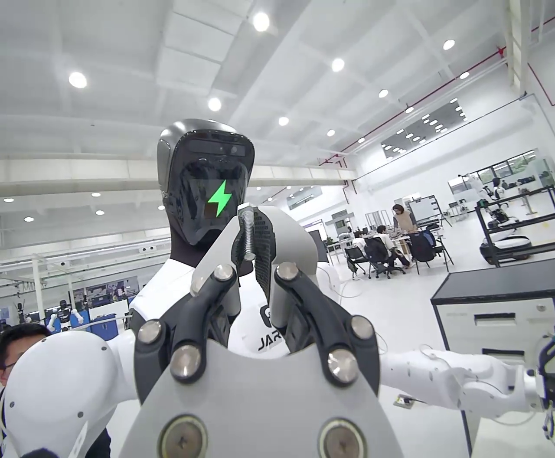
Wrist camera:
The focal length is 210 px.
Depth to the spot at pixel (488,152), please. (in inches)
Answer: 148.8 inches.
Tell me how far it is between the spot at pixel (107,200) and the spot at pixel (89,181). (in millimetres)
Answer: 1015 millimetres.
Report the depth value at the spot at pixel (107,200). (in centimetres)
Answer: 438.6 centimetres.
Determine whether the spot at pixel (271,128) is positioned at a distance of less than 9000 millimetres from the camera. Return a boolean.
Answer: True
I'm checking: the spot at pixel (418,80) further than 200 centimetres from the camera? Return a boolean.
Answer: True
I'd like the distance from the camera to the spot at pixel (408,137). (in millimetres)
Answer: 5113 millimetres.
